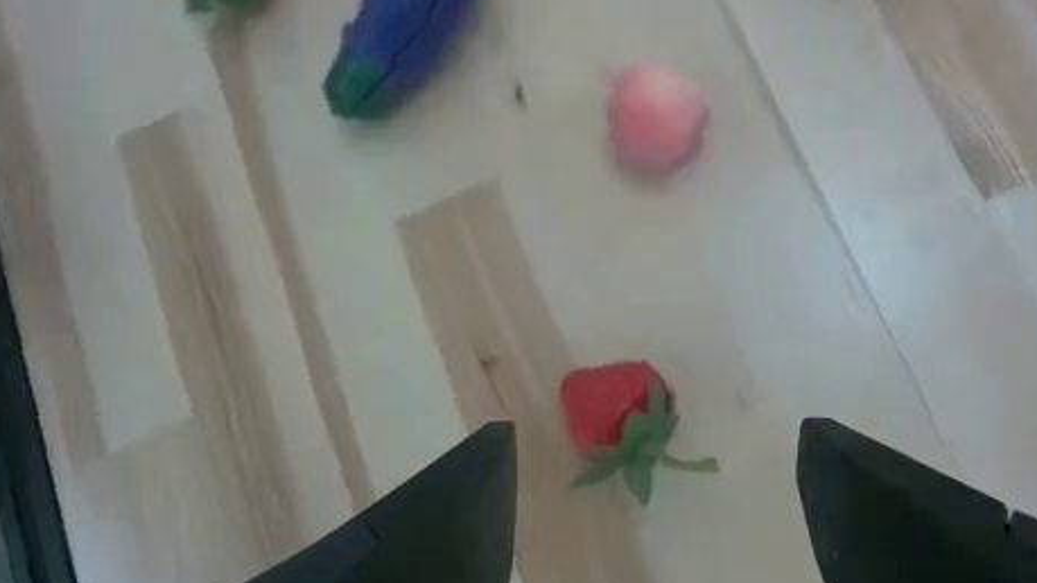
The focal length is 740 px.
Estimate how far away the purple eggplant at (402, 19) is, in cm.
22.9
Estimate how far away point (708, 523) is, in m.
0.22
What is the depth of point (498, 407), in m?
0.24
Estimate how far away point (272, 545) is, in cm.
23.9
